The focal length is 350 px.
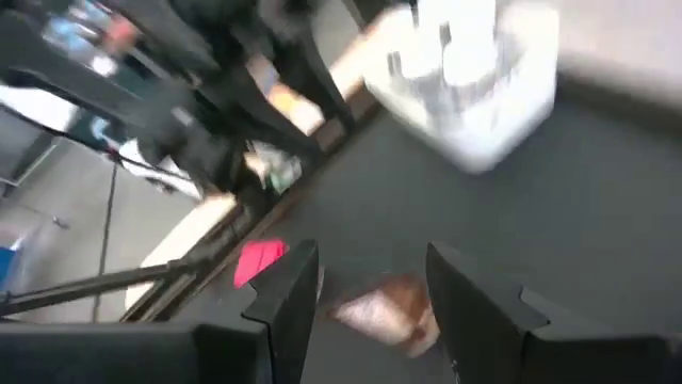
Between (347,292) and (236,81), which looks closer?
(236,81)

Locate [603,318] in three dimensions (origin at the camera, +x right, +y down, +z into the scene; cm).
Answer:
(19.5, 9.3, 25.6)

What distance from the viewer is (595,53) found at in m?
0.355

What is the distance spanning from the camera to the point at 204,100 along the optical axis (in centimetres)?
19.7

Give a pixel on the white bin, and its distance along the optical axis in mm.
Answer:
(468,79), 321 mm

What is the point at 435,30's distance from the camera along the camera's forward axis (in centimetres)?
37.0

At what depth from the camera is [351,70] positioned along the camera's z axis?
617 mm

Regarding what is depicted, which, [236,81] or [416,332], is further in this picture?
[416,332]

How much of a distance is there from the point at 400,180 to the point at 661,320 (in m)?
0.268

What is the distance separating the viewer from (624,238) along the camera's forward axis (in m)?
0.274

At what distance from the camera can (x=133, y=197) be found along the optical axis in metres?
3.133

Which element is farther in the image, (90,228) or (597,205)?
(90,228)

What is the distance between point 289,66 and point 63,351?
0.250m

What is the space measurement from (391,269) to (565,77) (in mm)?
275

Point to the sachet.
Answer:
(385, 304)

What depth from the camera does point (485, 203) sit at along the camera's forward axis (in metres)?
0.356

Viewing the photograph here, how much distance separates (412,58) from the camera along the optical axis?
37.3 centimetres

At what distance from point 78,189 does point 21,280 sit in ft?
3.538

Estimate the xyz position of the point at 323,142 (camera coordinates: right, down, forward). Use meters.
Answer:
(-0.031, -0.080, 0.542)
